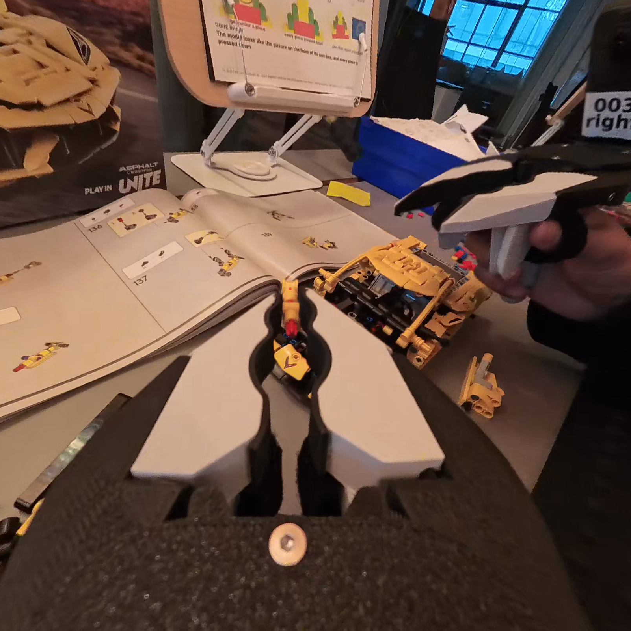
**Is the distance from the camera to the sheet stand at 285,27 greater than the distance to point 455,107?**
No

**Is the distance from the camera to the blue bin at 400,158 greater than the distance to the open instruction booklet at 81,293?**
Yes

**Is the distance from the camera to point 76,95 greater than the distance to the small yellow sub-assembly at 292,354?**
Yes

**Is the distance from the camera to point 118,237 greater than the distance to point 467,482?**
Yes

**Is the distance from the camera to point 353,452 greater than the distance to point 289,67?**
No

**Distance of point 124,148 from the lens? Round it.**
Approx. 34 centimeters

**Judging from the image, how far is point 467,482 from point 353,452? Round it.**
Approx. 2 centimeters

